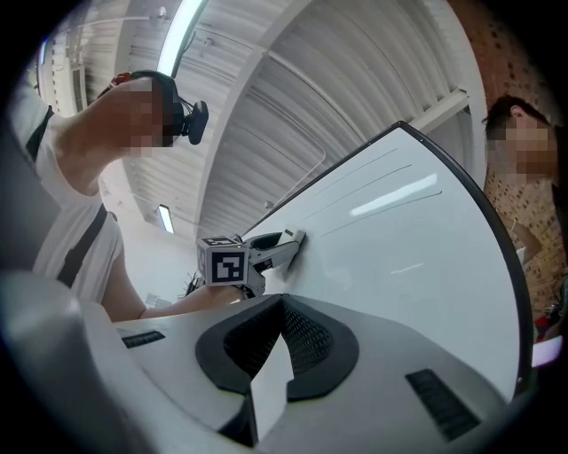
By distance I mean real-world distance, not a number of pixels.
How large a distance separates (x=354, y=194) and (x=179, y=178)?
267.9 cm

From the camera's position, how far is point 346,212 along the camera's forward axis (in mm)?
270

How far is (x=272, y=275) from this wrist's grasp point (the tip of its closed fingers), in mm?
292

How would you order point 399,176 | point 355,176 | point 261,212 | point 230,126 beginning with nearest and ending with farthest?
point 399,176, point 355,176, point 230,126, point 261,212

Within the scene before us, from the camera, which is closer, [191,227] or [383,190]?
[383,190]

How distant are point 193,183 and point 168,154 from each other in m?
0.647

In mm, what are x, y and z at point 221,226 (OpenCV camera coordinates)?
(-1504, 38, 3063)

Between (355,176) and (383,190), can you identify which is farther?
(355,176)

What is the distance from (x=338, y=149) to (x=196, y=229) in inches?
141.90

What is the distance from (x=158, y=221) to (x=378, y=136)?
444.2 cm

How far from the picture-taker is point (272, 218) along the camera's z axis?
558mm

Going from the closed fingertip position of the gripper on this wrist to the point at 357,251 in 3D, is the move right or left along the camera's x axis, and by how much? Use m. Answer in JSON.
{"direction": "right", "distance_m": 0.134}

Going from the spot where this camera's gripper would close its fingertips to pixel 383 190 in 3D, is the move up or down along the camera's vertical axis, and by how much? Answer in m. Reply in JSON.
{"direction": "up", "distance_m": 0.119}

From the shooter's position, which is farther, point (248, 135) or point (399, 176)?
point (248, 135)

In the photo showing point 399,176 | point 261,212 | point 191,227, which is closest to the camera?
point 399,176

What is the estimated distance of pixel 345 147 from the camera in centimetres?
138.9

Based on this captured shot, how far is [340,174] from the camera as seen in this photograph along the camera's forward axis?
1.110 ft

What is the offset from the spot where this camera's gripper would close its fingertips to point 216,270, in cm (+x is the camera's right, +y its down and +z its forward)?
(-9.9, 1.9, 8.8)

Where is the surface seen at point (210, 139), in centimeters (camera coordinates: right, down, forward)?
(-92.7, -108.4, 141.4)

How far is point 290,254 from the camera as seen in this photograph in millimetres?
292

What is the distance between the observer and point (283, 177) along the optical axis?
6.028 ft

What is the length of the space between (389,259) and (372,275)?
0.035 meters

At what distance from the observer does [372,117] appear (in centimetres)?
104.7

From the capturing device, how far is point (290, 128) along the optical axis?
1282mm

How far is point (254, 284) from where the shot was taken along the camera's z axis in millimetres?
244

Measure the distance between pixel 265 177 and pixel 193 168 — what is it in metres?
1.162

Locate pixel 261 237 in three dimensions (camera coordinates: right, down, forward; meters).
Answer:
(-0.056, 0.031, 0.331)
